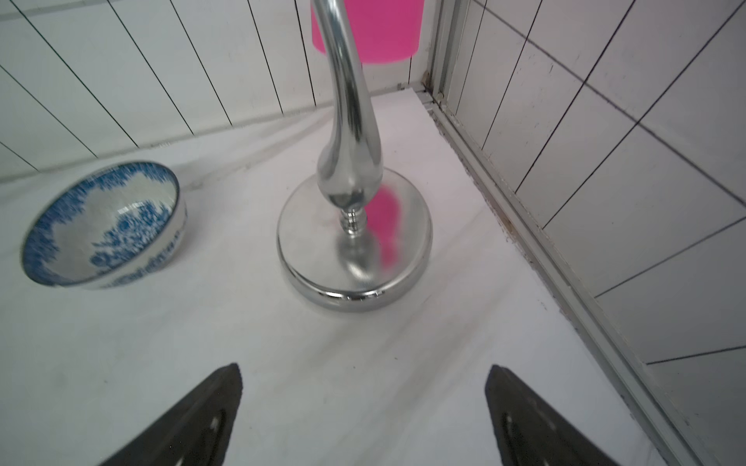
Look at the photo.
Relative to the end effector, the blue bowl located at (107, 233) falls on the left.
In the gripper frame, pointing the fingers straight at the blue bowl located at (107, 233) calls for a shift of 0.252 metres to the left and 0.025 metres down.
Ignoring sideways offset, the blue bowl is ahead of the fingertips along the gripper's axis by 0.160 metres.
